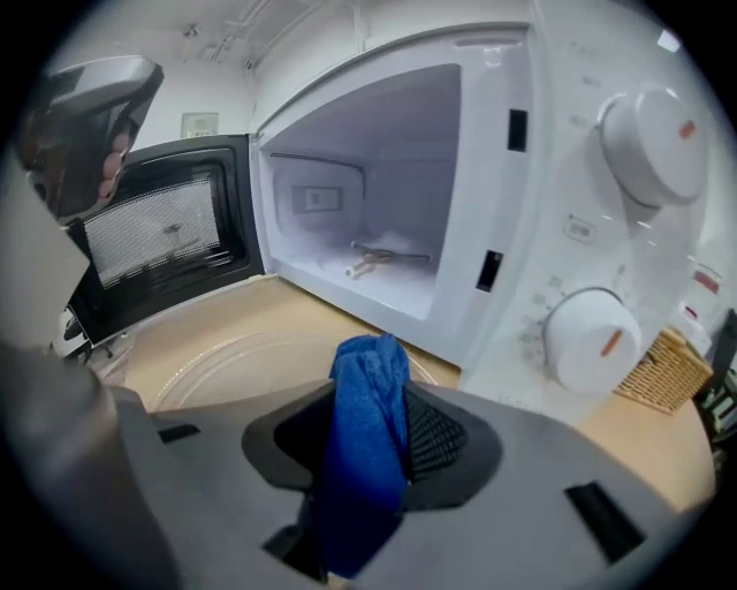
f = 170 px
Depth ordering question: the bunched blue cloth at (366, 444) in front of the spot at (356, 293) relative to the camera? yes
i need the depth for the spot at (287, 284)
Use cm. Maybe 28cm.
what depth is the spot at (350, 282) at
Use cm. It's about 20cm away.
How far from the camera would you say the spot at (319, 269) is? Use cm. 24cm.
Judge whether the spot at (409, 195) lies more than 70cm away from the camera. no
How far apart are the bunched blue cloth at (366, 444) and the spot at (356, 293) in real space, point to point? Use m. Roughly 0.13m.
